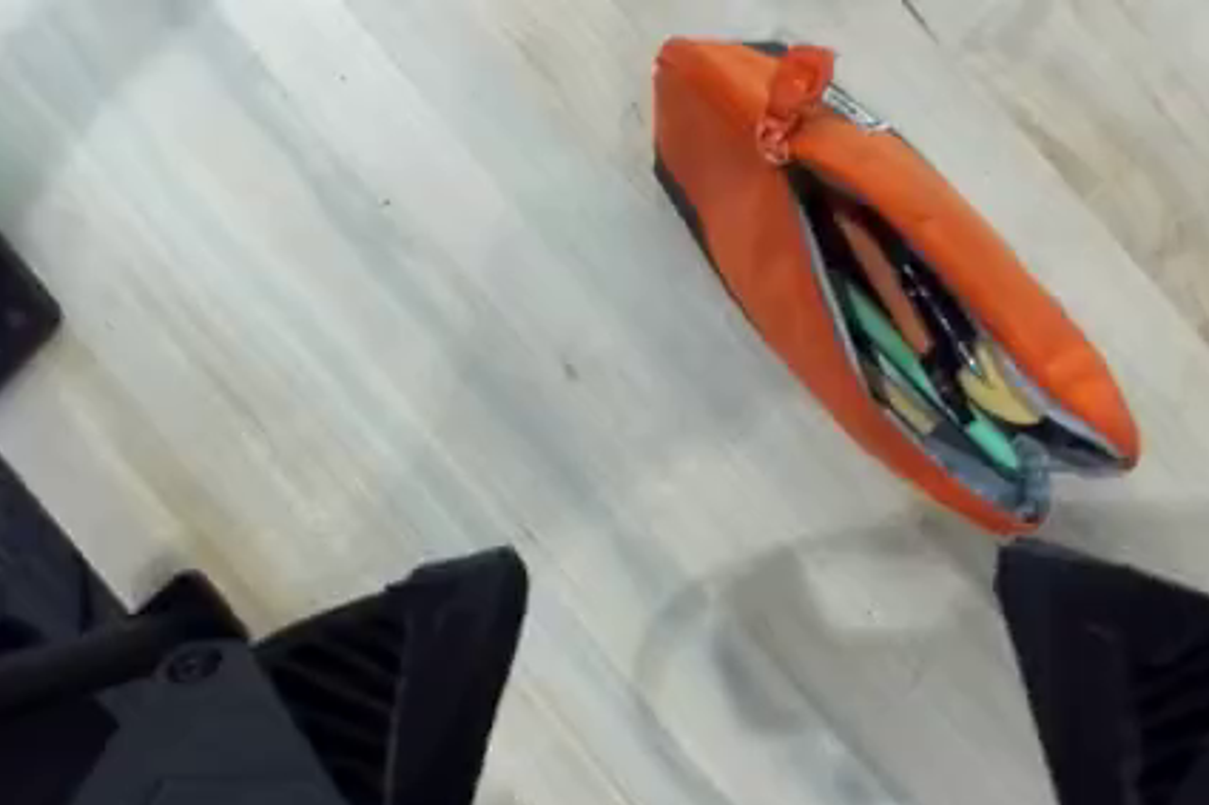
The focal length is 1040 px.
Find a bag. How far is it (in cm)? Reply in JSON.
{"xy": [877, 283], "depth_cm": 40.0}
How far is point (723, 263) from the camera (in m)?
0.42
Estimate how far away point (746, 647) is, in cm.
45.8
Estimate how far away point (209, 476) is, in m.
0.48
